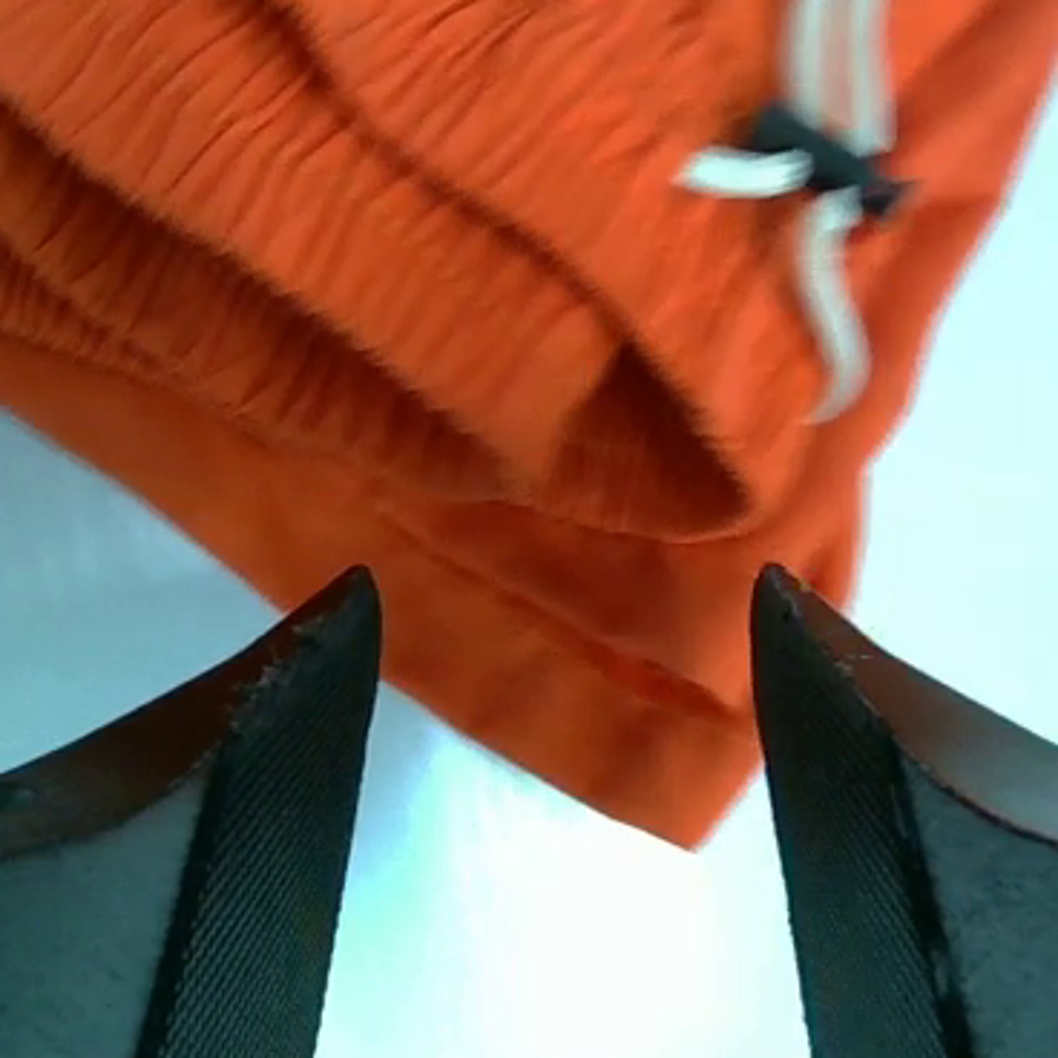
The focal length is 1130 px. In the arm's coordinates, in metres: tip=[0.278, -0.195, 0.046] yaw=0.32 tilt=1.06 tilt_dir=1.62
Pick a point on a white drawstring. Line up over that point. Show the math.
White drawstring: pixel (720, 171)
Where the gripper would land: (479, 593)
Gap right in the image ≈ 0.019 m
Gap up in the image ≈ 0.058 m
Image right, in the arm's axes = (cos(yaw), sin(yaw)) = (cos(0.32), sin(0.32)) = (0.949, 0.315)
Image up, in the arm's axes = (-sin(yaw), cos(yaw)) = (-0.315, 0.949)
Move = gap right · image right + gap up · image up = 0.019 · (0.949, 0.315) + 0.058 · (-0.315, 0.949) = (0.000, 0.061) m
Goal = tip + move = (0.278, -0.195) + (0.000, 0.061) = (0.278, -0.134) m
Length of the move = √(0.000² + 0.061²) = 0.061 m
Lined up before the move (within 0.02 m)? 0.061 ≥ 0.02, so no
